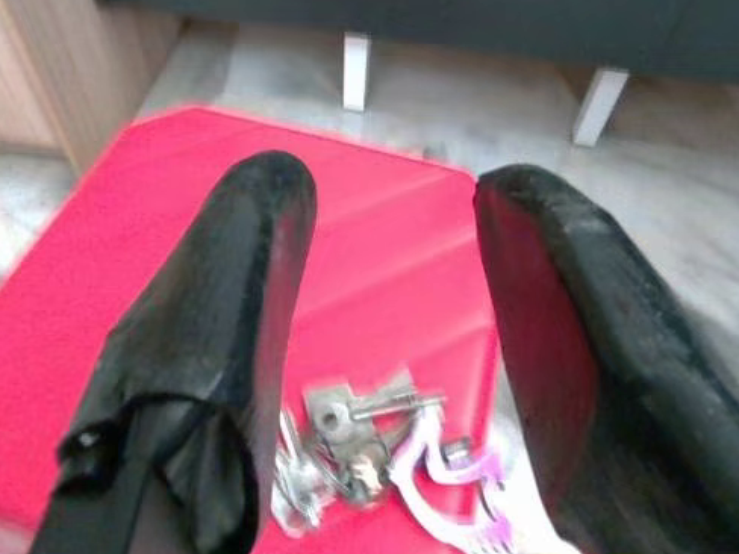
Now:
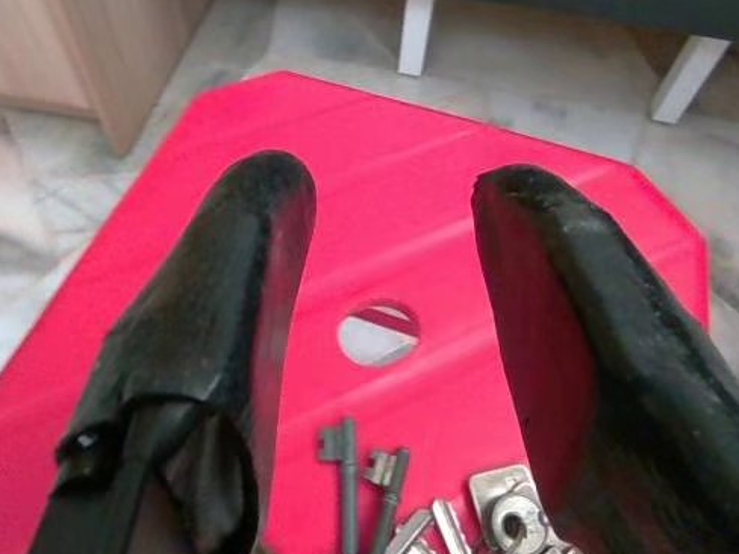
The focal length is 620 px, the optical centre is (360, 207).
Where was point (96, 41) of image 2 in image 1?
[62, 86]
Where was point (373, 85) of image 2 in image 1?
[321, 120]
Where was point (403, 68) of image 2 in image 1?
[347, 104]
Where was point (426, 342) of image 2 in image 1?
hidden
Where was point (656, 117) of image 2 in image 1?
[576, 141]
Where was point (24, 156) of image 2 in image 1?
out of view
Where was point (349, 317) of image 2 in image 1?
hidden
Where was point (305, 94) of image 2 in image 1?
[211, 123]
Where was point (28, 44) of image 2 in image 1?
[0, 91]
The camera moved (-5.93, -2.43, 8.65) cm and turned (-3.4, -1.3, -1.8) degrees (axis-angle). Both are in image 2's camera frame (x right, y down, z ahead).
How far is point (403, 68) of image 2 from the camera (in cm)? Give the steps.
In image 1: (347, 104)
Lens distortion: small
With the camera's turn undone = (347, 104) rotated by (3.4, 1.3, 1.8) degrees = (365, 66)
Disparity in x = 365 - 403 = -38 px
Pixels from centre = 365 - 360 = 5 px
Depth = (focal length * move right - pixels from centre * move ahead) / disparity = (620 * (-5.93) - 5 * 8.65) / (-38) = (-3676.6 - 43.25) / (-38) = -3719.85 / (-38) = 97.9 cm
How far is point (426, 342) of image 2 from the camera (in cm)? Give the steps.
In image 1: hidden, so can't triangulate
Depth by eye ≈ 23.6 cm
